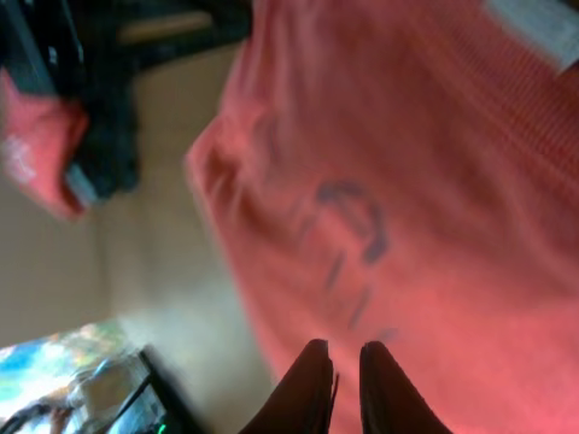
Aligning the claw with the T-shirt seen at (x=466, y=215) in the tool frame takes 5 cm to the right and 1 cm up.
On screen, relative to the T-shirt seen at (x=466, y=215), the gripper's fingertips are lower.
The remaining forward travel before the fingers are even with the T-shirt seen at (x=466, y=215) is 6 cm.
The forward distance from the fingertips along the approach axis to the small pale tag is 6 cm.
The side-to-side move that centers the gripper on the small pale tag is 6 cm to the right.
